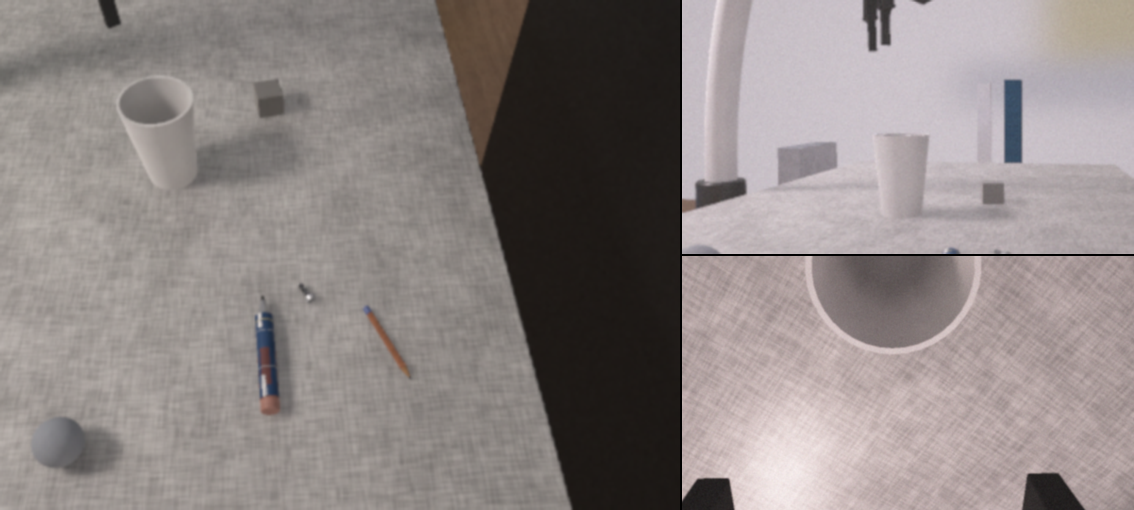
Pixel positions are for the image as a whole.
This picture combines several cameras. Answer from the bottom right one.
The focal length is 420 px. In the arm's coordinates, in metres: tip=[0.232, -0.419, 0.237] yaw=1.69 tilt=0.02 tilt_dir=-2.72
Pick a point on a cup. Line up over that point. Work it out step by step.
Cup: pixel (893, 265)
Spot straight below the gripper: (879, 297)
Error right in the picture: about 0.010 m
Error up in the picture: about 0.015 m
Picture right, in the arm's axes = (cos(yaw), sin(yaw)) = (cos(1.69), sin(1.69)) = (-0.119, 0.993)
Picture up, in the arm's axes = (-sin(yaw), cos(yaw)) = (-0.993, -0.119)
Move = error right * picture right + error up * picture up = 0.010 * (-0.119, 0.993) + 0.015 * (-0.993, -0.119) = (-0.016, 0.008) m
New position = tip + move = (0.232, -0.419) + (-0.016, 0.008) = (0.216, -0.411) m
Length of the move = sqrt((-0.016)^2 + 0.008^2) = 0.018 m
Lined up before the move (within 0.02 m)? 0.018 < 0.02, so yes
